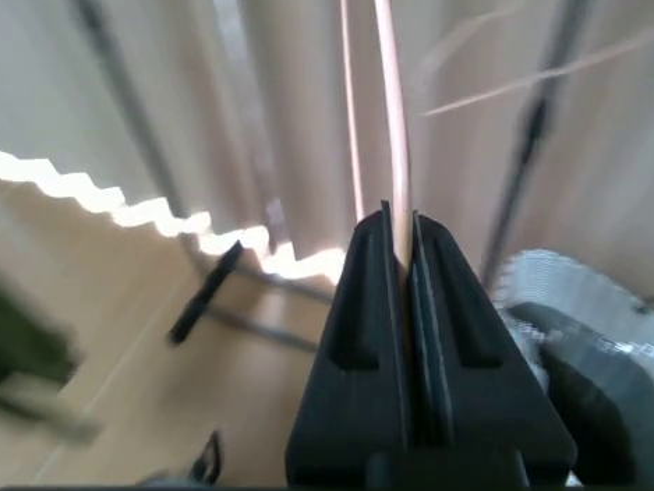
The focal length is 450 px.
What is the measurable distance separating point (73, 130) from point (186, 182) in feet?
0.985

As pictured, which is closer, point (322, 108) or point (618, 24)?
point (618, 24)

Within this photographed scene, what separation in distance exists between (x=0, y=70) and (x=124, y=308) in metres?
0.640

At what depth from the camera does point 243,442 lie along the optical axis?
1076 mm

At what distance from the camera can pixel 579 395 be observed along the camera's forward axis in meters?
0.986

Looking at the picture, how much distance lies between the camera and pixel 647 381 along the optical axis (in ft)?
2.594

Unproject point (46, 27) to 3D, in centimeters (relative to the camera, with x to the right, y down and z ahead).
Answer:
(-53.7, -42.0, 90.6)

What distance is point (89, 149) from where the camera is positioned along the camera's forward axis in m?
1.222

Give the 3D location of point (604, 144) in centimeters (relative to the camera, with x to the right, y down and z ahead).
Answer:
(49.5, -18.1, 76.2)

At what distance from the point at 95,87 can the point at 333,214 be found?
594 mm

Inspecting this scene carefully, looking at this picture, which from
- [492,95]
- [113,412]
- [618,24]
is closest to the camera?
[618,24]

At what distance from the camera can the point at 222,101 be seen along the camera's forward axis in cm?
94.2

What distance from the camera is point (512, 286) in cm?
92.7

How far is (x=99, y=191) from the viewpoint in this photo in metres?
1.392

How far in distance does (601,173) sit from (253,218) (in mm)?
839

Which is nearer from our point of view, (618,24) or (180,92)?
(618,24)

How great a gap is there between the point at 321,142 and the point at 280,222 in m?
0.329

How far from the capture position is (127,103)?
1.042m

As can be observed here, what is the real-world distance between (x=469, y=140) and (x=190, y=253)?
0.901m

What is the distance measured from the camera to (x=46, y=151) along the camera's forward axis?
1.277 metres

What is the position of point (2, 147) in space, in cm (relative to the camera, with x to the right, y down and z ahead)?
(-89.5, -27.2, 131.2)

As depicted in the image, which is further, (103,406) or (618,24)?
(103,406)

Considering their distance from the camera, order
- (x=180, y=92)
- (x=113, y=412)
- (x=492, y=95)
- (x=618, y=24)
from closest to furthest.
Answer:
(x=618, y=24)
(x=492, y=95)
(x=180, y=92)
(x=113, y=412)
